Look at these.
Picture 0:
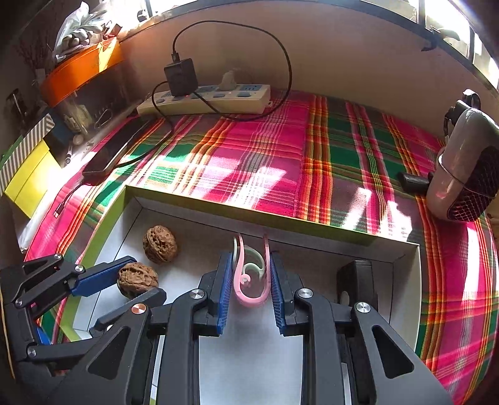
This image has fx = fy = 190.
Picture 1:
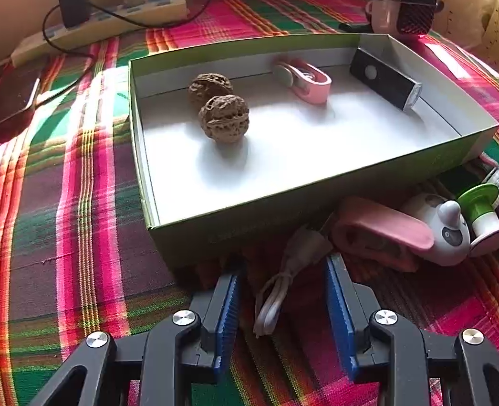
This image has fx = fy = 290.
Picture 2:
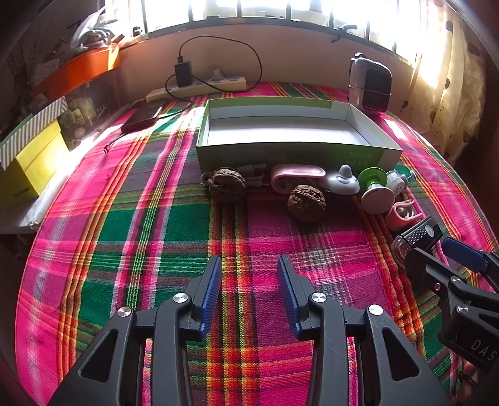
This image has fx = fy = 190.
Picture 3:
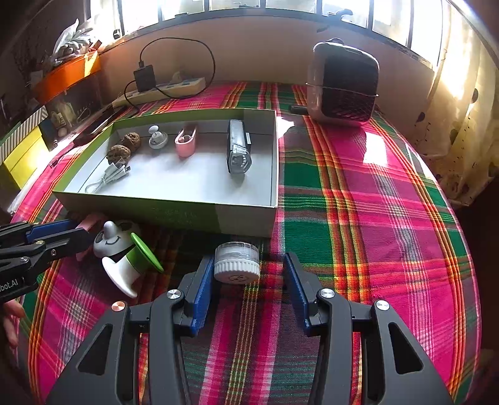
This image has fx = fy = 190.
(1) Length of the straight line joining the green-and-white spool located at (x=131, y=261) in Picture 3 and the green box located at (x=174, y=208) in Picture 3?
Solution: Just about 46 millimeters.
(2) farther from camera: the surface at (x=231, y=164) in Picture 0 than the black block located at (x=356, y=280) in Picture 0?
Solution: yes
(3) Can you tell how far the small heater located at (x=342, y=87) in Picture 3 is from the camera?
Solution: It's about 206 millimeters away.
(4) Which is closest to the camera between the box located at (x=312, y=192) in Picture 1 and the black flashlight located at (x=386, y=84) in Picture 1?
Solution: That's the box.
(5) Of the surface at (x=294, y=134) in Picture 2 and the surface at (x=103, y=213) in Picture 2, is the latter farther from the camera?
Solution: no
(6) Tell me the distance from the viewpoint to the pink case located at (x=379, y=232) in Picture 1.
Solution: Roughly 118 millimeters.
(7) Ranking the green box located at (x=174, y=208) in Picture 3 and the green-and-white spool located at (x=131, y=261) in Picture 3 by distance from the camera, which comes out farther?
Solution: The more distant is the green box.
